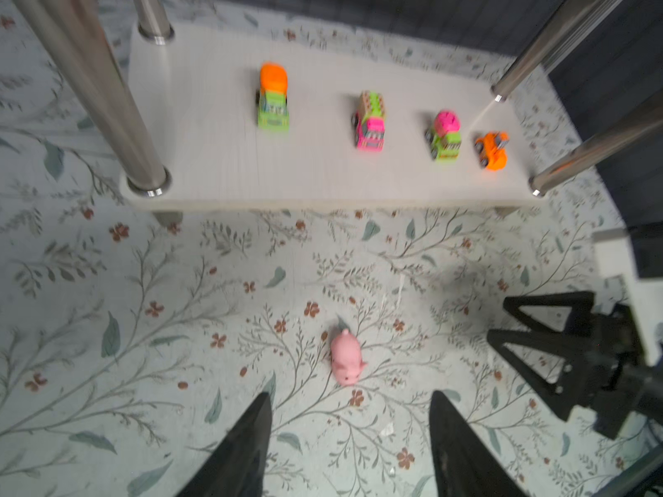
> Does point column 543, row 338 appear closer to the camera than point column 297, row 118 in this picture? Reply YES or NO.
YES
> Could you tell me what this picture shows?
A pink toy pig lies on a floral-patterned cloth near a white shelf holding four small colorful toy vehicles, with black gripper fingers at the edges of the view.
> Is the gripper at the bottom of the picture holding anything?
No, nothing
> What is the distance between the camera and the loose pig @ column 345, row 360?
27 centimetres
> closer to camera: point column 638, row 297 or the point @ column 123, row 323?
point column 638, row 297
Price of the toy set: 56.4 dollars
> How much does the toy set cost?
The toy set costs 56.4 dollars.
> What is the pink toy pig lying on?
The floral-patterned cloth
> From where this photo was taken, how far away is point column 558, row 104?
59 centimetres
